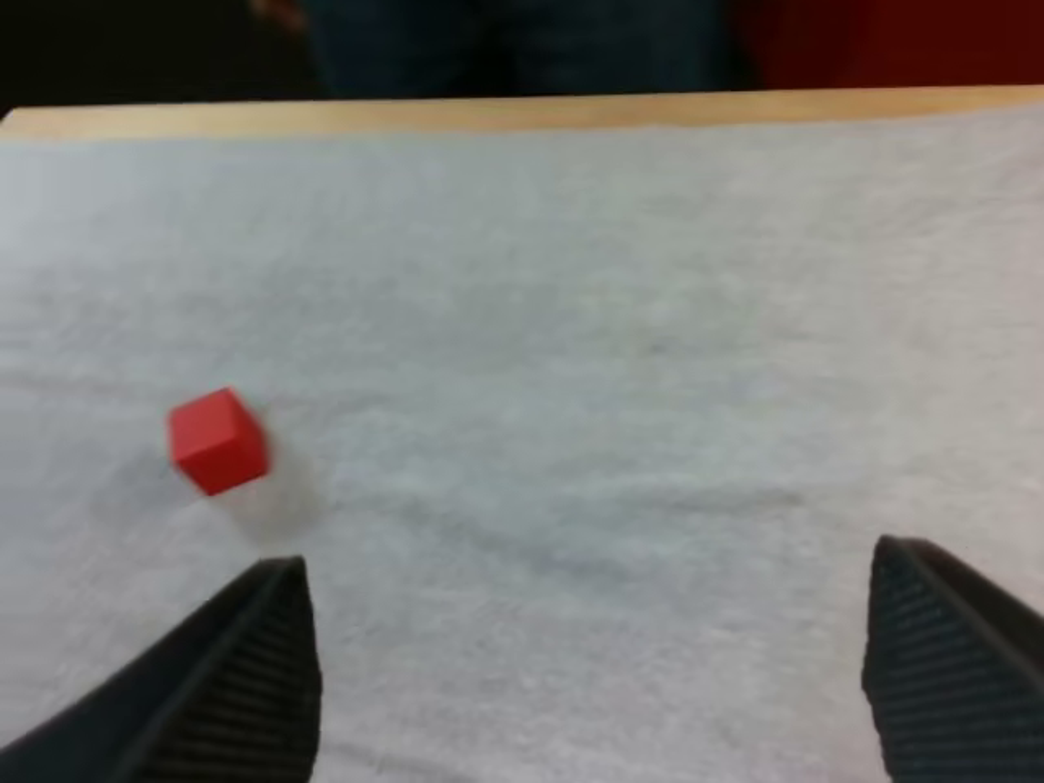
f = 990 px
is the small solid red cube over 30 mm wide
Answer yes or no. Yes.
